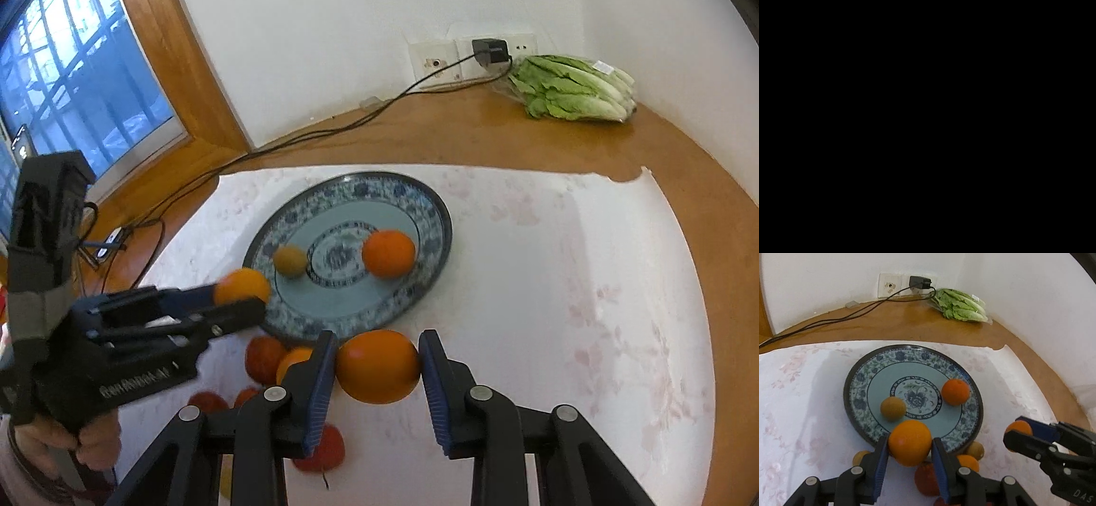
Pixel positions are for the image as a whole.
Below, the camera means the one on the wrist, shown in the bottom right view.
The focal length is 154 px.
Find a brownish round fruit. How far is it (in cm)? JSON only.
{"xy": [893, 408], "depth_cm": 15.7}
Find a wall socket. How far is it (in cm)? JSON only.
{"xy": [890, 285], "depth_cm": 39.1}
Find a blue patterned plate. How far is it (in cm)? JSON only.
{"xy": [865, 378], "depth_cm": 19.2}
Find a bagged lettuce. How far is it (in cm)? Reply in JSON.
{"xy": [961, 306], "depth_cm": 38.8}
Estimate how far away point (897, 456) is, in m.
0.105
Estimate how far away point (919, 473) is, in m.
0.124
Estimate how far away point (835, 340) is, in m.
0.262
